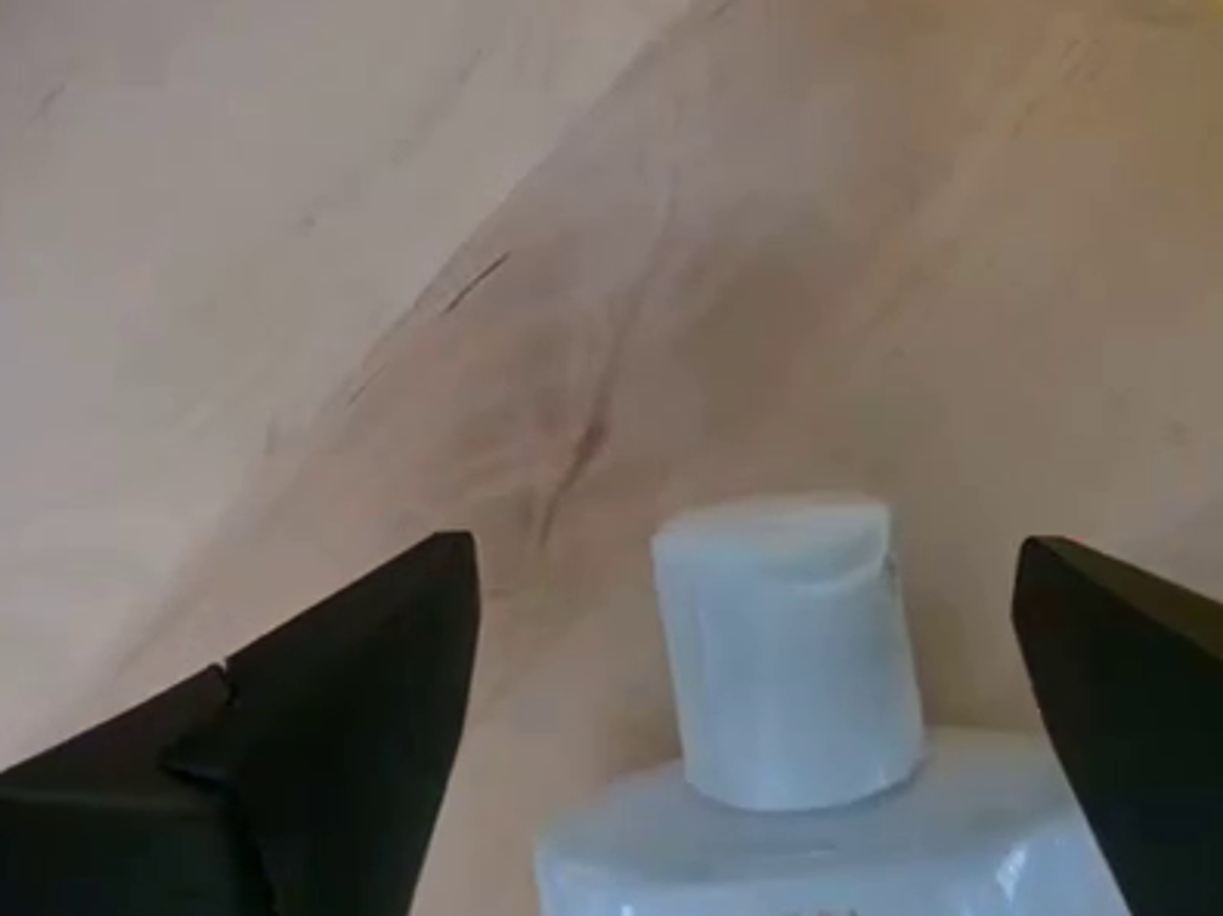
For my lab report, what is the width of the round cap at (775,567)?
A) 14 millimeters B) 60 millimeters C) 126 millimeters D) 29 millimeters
D) 29 millimeters
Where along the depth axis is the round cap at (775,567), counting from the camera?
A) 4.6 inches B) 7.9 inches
A) 4.6 inches
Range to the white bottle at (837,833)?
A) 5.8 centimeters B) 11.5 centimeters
B) 11.5 centimeters
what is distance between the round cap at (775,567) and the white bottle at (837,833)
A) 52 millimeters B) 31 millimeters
B) 31 millimeters
